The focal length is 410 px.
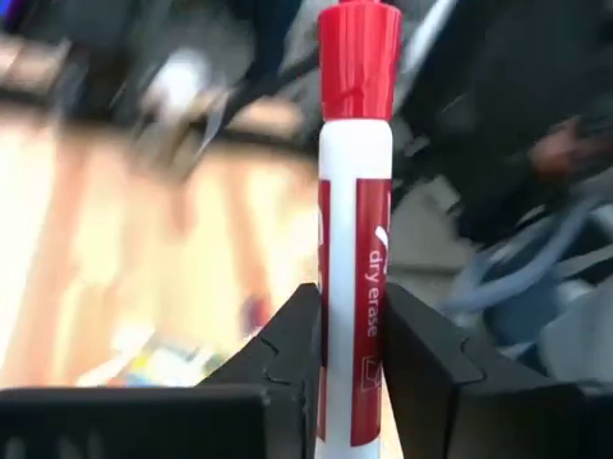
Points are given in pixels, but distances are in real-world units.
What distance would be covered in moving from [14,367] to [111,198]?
9.34 inches

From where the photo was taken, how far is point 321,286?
9.6 cm

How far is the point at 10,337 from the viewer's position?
36.4cm

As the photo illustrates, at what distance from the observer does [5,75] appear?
2.020ft

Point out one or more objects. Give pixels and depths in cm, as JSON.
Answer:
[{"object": "red cap", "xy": [359, 58], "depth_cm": 8.6}]

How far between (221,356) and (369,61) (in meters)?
0.39

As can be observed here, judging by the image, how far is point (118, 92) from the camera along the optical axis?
1.959ft

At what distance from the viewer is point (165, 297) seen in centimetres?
44.9

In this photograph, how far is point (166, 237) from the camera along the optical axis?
1.676 feet

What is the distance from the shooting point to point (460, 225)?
1181mm

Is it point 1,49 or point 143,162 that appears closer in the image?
point 143,162

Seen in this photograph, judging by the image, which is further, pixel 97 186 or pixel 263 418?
pixel 97 186

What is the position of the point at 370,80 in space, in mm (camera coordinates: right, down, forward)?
(14, -31, 87)

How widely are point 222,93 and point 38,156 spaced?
0.27 metres

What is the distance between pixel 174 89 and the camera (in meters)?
0.54

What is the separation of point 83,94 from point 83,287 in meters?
0.32

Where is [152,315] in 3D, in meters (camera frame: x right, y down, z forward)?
(-0.159, 0.089, 0.428)

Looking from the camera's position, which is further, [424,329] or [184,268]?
[184,268]
